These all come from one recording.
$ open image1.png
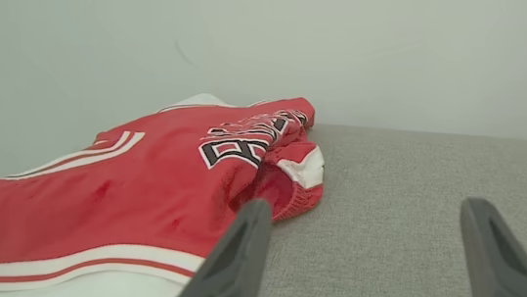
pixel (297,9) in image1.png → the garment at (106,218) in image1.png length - 40.3 centimeters
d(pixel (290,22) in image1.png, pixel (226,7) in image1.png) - 8.6 centimeters
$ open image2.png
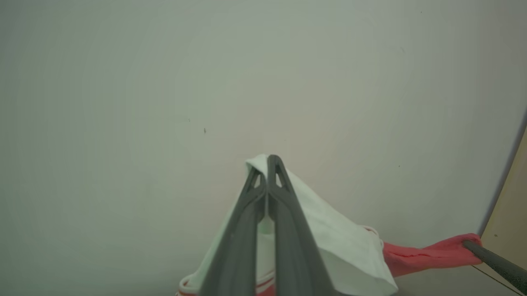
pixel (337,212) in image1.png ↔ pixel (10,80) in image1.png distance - 63.0 centimeters
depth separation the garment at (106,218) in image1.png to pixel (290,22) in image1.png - 31.0 centimeters
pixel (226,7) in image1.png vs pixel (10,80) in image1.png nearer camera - pixel (226,7) in image1.png
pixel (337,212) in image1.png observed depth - 35.3 centimeters
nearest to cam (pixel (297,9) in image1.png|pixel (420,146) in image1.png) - pixel (420,146) in image1.png
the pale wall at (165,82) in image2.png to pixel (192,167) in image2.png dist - 16.2 centimeters
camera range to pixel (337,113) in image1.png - 67.2 centimeters
